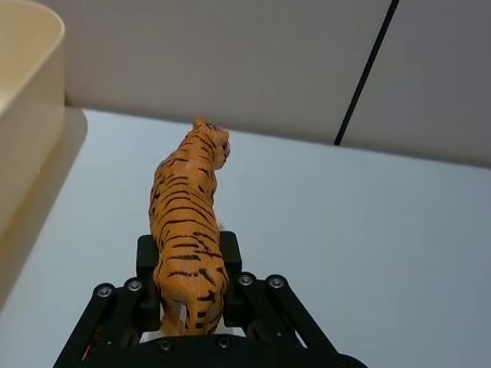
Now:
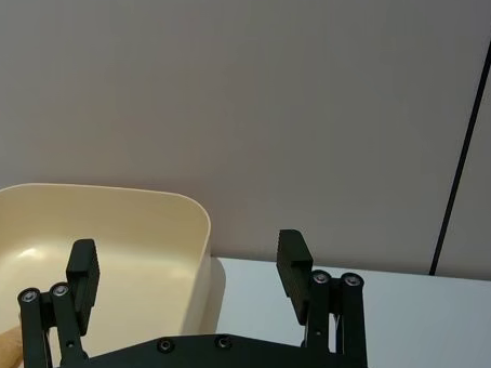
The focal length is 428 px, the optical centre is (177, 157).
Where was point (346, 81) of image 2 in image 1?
out of view
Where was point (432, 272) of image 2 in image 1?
[337, 141]
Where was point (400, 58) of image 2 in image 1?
out of view
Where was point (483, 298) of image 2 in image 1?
[389, 173]
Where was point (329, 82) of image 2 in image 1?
out of view
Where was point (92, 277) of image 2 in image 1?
on the gripper
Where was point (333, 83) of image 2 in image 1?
out of view
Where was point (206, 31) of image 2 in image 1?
out of view
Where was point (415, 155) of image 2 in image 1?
out of view
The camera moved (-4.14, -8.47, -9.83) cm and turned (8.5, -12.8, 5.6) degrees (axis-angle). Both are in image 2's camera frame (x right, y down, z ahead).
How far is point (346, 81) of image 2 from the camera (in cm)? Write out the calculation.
Same point in image 1: out of view, so can't triangulate
Estimated depth ≈ 30.9 cm
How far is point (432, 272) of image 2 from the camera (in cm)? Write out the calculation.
Same point in image 1: (337, 141)
Lens distortion: small
With the camera's turn undone = (337, 141) rotated by (-8.5, 12.8, -5.6) degrees = (459, 184)
Disparity in y = 184 - 272 = -88 px
Pixels from centre = 184 - 157 = 27 px
Depth = (focal length · move down - pixels from centre · move ahead) / disparity = (428 · (-8.47) - 27 · (-9.83)) / (-88) = (-3625.16 - (-265.41)) / (-88) = -3359.75 / (-88) = 38.2 cm
